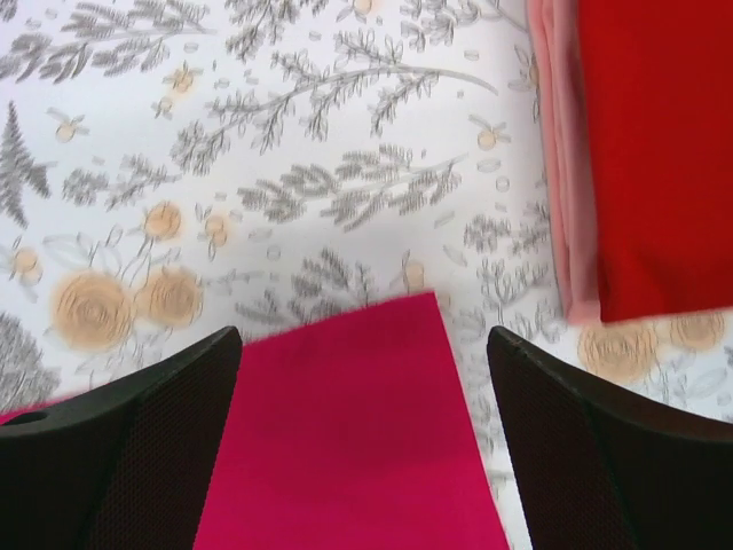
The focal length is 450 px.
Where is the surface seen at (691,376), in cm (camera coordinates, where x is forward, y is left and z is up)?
(22.1, -16.1, -4.8)

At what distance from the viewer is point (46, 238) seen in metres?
0.222

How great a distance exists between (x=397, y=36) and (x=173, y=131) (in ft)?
0.391

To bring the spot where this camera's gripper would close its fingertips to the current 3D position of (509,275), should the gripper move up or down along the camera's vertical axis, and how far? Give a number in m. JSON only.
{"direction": "up", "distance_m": 0.021}

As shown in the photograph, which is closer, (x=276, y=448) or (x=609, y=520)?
(x=609, y=520)

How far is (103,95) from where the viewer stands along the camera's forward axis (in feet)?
0.720

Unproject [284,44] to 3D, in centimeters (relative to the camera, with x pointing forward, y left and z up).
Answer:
(21.8, 4.0, 11.5)

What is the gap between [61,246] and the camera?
0.728ft

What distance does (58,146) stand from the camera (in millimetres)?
220

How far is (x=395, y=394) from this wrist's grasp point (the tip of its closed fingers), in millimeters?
84

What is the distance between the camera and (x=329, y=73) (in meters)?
0.218

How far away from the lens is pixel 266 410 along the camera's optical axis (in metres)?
0.223

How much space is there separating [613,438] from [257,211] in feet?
0.607

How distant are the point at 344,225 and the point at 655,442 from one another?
0.174m

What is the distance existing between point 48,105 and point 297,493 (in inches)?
9.00

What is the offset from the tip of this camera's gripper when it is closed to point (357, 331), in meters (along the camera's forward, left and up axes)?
(0.073, 0.003, -0.006)

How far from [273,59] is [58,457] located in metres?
0.204

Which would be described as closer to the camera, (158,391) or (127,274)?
(158,391)

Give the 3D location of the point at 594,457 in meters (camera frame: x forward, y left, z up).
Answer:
(0.079, -0.041, -0.032)

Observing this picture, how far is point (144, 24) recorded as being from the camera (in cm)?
21.8

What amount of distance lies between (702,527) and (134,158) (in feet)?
0.803

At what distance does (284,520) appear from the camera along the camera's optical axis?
225mm

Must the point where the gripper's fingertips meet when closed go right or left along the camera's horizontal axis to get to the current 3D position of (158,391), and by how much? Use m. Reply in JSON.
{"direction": "left", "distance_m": 0.042}

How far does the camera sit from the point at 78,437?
67mm
